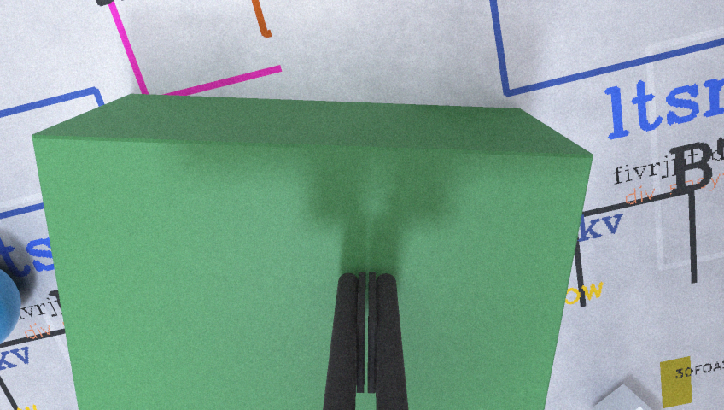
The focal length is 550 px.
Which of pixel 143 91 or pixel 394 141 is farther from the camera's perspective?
pixel 143 91

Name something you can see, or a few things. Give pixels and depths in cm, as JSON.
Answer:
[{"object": "box", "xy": [269, 229], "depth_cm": 15.4}]

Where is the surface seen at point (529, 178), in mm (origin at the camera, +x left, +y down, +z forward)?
(-46, -7, 150)

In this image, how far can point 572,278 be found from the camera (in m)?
0.242

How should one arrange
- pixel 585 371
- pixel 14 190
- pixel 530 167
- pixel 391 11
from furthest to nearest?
pixel 585 371 → pixel 14 190 → pixel 391 11 → pixel 530 167

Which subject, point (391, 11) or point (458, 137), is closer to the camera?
point (458, 137)

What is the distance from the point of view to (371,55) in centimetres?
20.7

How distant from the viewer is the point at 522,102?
214 millimetres

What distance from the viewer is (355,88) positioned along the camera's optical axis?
21.1cm

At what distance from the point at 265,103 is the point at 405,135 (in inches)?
2.52

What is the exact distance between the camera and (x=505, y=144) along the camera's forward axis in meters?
0.156

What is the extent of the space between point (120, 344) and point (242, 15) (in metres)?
0.121

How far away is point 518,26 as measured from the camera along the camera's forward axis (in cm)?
20.4

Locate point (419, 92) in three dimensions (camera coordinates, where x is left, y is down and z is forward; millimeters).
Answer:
(-22, -43, 212)

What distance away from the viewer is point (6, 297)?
21.6 centimetres

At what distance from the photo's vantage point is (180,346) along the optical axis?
16.7 centimetres

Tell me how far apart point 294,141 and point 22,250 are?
0.507 ft

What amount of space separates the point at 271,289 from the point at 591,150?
141 millimetres
